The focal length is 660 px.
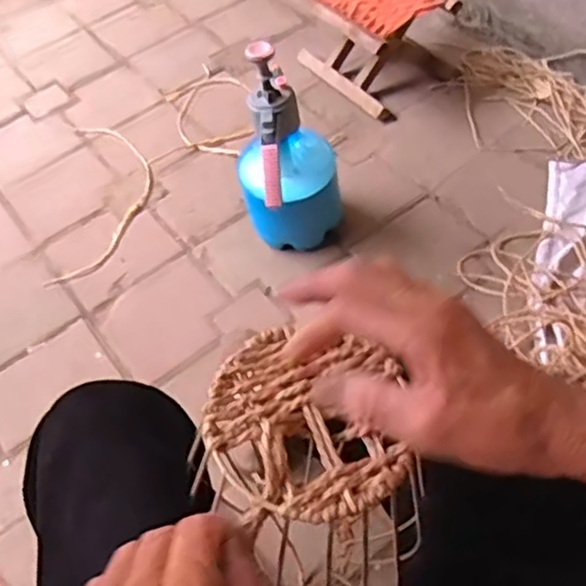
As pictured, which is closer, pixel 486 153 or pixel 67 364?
pixel 67 364

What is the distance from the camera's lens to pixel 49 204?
52.32 inches

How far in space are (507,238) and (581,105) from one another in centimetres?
40.8

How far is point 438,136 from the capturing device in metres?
1.316

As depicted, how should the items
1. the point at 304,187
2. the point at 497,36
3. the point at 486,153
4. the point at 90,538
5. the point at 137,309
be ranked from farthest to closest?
the point at 497,36, the point at 486,153, the point at 137,309, the point at 304,187, the point at 90,538

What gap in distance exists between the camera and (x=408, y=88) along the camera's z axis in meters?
1.391

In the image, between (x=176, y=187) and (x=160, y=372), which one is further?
(x=176, y=187)

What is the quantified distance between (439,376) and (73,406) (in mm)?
256

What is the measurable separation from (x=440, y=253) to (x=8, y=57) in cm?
123.8

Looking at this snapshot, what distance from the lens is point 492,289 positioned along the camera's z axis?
1.057 m

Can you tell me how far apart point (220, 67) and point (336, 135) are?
377 millimetres

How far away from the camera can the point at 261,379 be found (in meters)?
0.385

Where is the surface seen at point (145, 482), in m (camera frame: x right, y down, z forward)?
(-0.088, 0.113, 0.407)

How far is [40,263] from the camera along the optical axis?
1.222m

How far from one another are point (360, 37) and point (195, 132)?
0.397 m

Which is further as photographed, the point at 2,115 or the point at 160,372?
the point at 2,115

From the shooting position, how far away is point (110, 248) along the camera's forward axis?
1.226 m

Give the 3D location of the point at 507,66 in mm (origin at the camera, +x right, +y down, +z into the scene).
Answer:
(476, -504, 1434)

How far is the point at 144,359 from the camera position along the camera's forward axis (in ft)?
3.492

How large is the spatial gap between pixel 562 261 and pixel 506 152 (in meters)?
0.302

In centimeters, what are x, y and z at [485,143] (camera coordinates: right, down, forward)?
(38.3, -29.8, 129.5)

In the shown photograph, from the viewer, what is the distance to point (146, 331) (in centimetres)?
110.2

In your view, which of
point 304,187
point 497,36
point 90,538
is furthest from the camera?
point 497,36
